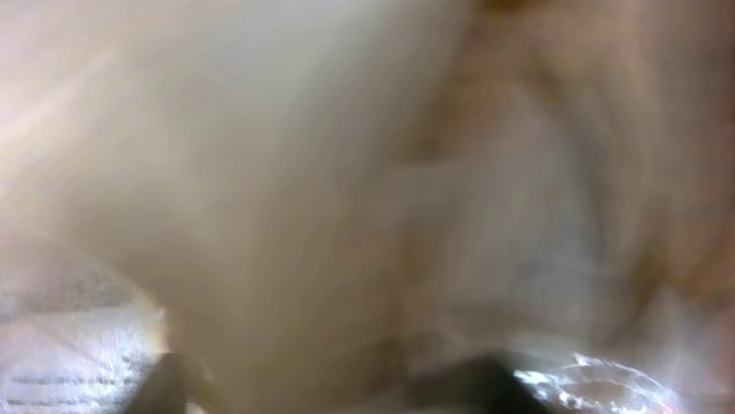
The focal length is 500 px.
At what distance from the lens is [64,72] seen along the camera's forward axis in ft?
0.298

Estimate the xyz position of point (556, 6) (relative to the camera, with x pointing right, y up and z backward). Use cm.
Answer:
(3.4, 3.6, -9.1)

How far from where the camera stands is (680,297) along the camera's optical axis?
0.104 m

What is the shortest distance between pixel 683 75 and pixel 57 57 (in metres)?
0.117

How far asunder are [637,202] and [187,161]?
8.8 cm

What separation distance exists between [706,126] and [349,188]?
0.223 ft

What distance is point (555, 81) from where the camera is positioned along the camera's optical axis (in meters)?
0.094

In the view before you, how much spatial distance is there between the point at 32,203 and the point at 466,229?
3.44 inches

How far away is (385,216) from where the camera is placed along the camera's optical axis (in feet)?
0.322

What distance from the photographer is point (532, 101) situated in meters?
0.095

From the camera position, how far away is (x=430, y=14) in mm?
91

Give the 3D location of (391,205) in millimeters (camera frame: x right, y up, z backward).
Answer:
(5, 0, -98)

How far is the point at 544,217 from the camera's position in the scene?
0.100 meters

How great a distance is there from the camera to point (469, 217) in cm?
9.9

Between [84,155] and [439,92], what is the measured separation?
7.0 centimetres

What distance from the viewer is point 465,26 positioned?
91 mm

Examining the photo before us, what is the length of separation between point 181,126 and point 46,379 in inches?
2.56

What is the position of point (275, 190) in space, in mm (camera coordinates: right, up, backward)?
(-18, 3, -96)
